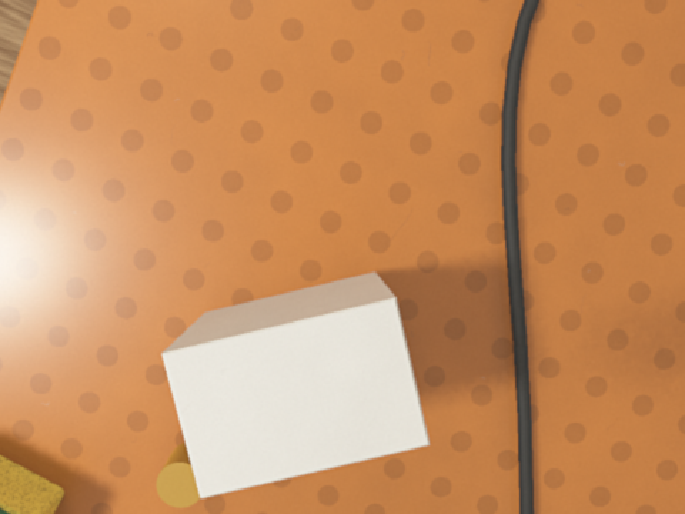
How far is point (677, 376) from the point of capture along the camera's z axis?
0.304 metres

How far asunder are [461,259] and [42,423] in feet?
0.733

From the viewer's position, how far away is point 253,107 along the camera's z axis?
28.5cm

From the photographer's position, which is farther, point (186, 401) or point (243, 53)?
point (243, 53)

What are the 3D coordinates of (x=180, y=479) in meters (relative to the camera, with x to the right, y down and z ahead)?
(-0.075, 0.102, 0.274)

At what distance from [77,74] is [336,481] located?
23.5cm

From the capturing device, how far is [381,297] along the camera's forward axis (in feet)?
0.718

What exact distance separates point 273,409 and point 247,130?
0.449 feet

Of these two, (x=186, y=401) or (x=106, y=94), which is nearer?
(x=186, y=401)

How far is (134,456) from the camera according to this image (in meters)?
0.297

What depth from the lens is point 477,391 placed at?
30.1cm

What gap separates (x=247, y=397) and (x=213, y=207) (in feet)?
0.358

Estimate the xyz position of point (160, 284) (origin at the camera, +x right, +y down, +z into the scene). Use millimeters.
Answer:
(-89, 14, 290)

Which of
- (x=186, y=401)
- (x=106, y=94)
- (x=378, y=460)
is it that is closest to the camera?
(x=186, y=401)

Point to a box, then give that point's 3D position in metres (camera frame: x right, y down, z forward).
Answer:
(294, 384), at (-0.017, 0.046, 0.213)

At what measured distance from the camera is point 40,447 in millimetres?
295

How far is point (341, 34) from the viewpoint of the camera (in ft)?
0.929

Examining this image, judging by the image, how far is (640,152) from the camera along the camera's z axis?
0.294 metres

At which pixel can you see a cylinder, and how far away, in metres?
[177, 480], 0.274 metres
